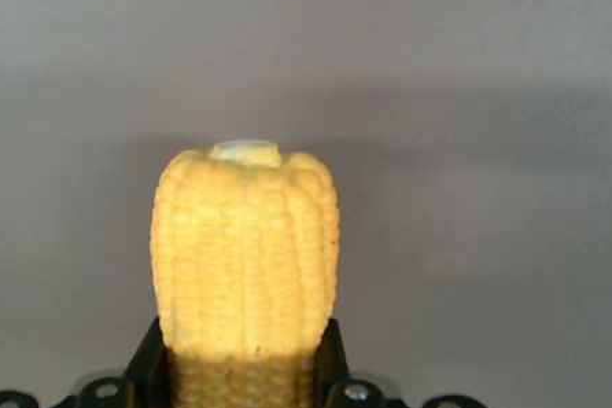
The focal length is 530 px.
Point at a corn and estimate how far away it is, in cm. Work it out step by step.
Location: (244, 216)
Opposite edges: (158, 311), (331, 311)
Apparent span = 331 - 158 = 173 px
Real span: about 4.5 cm
Depth = focal length * real span / apparent span = 530 * 4.5 / 173 = 13.8 cm
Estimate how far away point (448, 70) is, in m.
0.200
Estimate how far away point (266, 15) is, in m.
0.197
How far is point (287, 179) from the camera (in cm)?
13.1
